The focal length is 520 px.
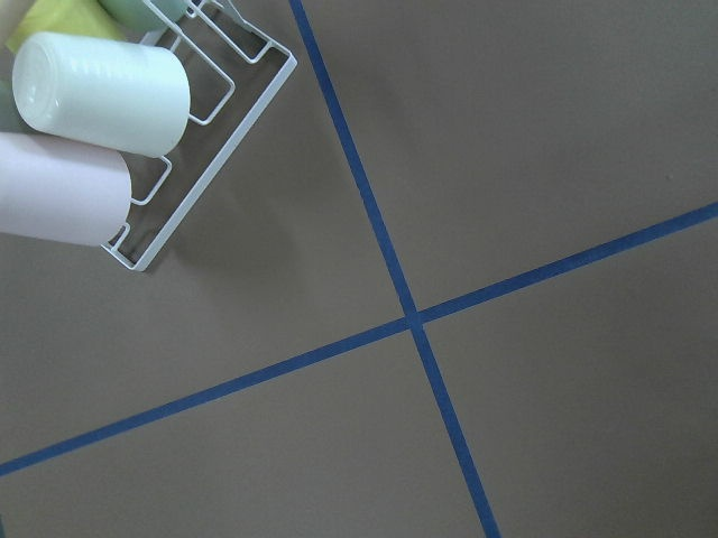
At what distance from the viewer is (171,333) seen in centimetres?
43.6

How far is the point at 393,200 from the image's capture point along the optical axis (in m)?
0.41

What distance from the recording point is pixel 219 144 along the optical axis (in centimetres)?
44.2

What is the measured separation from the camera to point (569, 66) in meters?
0.39

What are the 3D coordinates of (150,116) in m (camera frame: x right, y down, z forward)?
(-0.135, -0.101, 0.336)

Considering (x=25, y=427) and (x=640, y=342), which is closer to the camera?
(x=640, y=342)

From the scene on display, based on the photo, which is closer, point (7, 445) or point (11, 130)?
point (11, 130)

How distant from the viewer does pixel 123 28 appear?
0.38m

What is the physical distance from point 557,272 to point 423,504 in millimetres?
195

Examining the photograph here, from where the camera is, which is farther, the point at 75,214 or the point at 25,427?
the point at 25,427

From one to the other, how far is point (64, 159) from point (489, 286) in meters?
0.30

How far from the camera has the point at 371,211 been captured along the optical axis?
41.1cm

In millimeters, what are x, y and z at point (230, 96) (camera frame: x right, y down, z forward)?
(-110, -149, 445)

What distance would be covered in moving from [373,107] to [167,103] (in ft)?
0.52

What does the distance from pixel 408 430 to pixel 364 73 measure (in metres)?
0.28

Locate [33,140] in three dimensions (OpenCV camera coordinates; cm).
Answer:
(-19.9, -8.0, 31.7)

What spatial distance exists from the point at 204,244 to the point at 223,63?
0.519 ft

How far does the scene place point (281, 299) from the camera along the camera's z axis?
41.9cm

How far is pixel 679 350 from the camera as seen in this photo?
356 millimetres

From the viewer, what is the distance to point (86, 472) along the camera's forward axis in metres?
0.44

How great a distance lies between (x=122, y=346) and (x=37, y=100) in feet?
0.71

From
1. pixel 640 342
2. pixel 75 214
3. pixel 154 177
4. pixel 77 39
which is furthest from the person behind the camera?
pixel 154 177

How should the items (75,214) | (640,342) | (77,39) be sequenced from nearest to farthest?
(77,39) < (75,214) < (640,342)
